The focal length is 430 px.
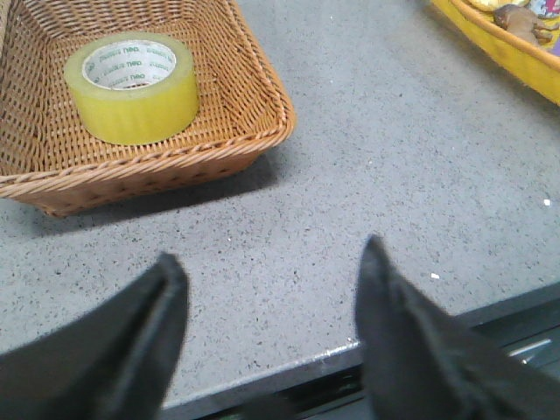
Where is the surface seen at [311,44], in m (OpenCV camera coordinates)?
(0.040, -0.188, 0.552)

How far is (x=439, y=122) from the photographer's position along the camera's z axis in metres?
0.45

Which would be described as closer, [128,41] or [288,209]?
[288,209]

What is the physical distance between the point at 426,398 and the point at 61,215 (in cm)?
34.0

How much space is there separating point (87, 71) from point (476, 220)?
362 millimetres

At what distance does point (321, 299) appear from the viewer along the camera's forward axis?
308 millimetres

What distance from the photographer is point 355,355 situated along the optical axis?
0.30m

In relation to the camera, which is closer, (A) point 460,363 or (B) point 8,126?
(A) point 460,363

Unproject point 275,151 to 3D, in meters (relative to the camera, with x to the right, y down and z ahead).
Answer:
(-0.005, -0.037, 0.412)

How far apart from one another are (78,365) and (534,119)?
19.58 inches

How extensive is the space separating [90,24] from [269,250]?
1.273ft

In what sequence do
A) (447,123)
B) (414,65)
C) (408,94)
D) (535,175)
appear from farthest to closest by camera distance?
(414,65), (408,94), (447,123), (535,175)

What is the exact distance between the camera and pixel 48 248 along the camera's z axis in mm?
332

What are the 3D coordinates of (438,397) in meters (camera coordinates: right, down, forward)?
(0.026, 0.035, 0.072)

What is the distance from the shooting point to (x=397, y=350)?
8.8 cm

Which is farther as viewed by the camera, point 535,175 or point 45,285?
point 535,175

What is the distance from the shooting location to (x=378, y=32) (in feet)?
1.89

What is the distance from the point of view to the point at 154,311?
88mm

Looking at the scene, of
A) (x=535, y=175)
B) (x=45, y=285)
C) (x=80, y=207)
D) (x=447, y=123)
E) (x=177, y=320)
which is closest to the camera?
(x=177, y=320)

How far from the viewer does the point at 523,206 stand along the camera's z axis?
371mm

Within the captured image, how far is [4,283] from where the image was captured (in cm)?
31.1

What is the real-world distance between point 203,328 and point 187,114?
19.9 centimetres

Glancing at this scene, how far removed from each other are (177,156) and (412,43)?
0.39 meters
